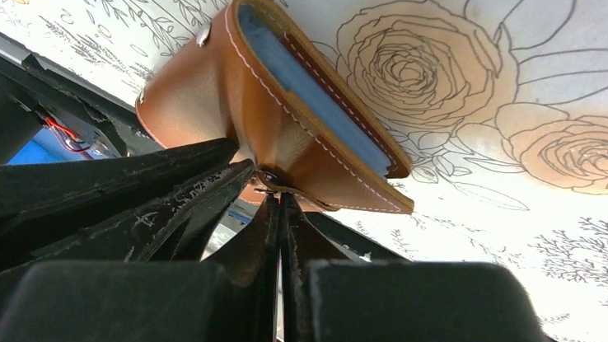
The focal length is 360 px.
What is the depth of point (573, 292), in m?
0.125
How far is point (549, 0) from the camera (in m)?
0.056
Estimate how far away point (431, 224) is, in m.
0.137
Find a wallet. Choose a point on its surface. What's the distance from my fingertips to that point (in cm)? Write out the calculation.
Where the fingertips would meet: pixel (281, 198), depth ≈ 14.9 cm
Wallet: pixel (203, 100), depth ≈ 11.7 cm
Ahead = object depth − fingertip depth = 11.7 − 14.9 = -3.2 cm
Right of the fingertips ≈ -2.6 cm
Down from the fingertips ≈ -3.6 cm
Total distance = √(ahead² + right² + down²) = √((-3.2)² + (-2.6)² + (-3.6)²) = 5.5 cm
